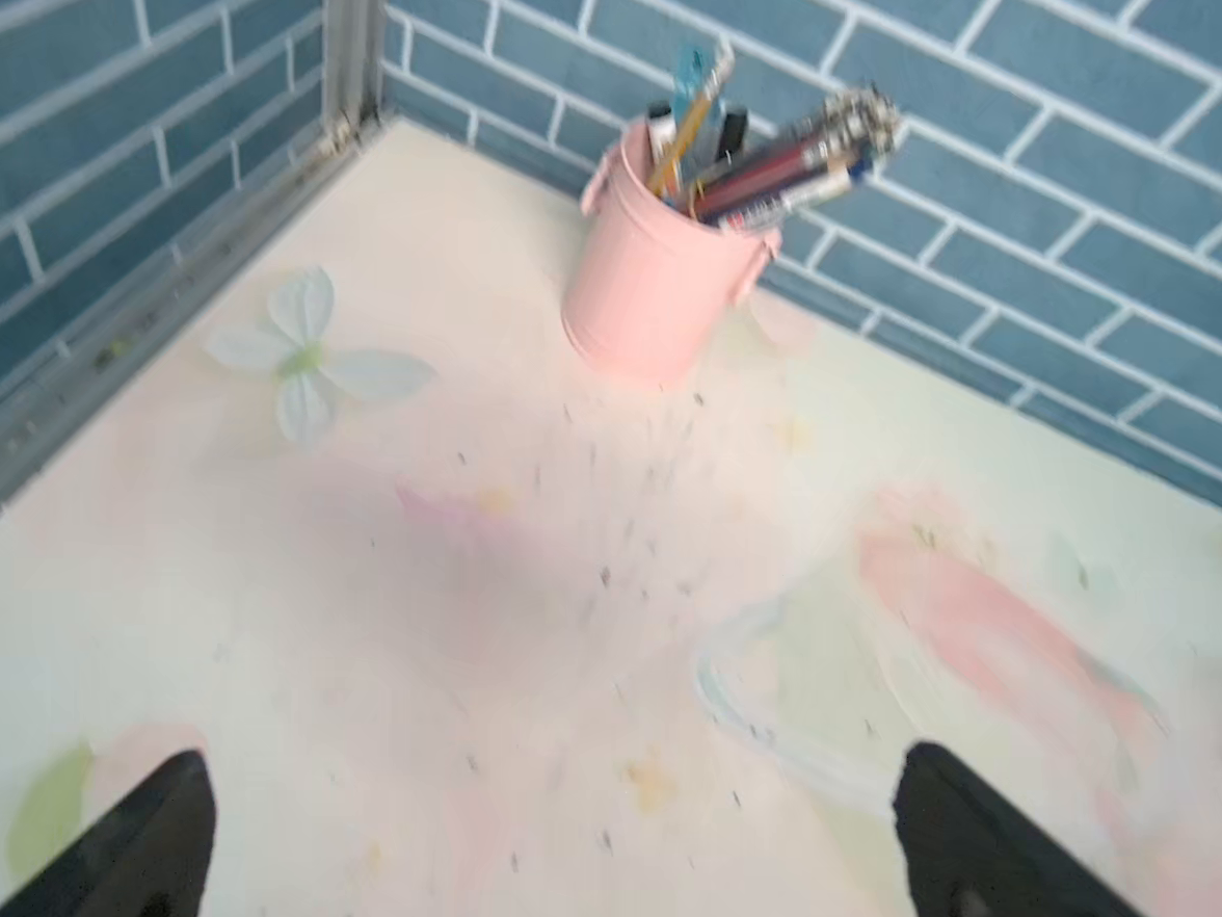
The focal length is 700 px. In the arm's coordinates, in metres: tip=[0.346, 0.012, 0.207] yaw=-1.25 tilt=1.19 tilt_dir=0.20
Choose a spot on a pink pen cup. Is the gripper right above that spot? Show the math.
Pink pen cup: at (664, 270)
Spot straight below the gripper: (385, 898)
Offset right in the picture ≈ 0.094 m
Offset up in the picture ≈ 0.239 m
Picture right, in the arm's axes = (cos(yaw), sin(yaw)) = (cos(-1.25), sin(-1.25)) = (0.315, -0.949)
Picture up, in the arm's axes = (-sin(yaw), cos(yaw)) = (0.949, 0.315)
Move = offset right × picture right + offset up × picture up = 0.094 × (0.315, -0.949) + 0.239 × (0.949, 0.315) = (0.256, -0.014) m
Goal = tip + move = (0.346, 0.012) + (0.256, -0.014) = (0.602, -0.002) m
Length of the move = √(0.256² + (-0.014)²) = 0.256 m
Lined up (within 0.02 m)? 0.256 ≥ 0.02, so no
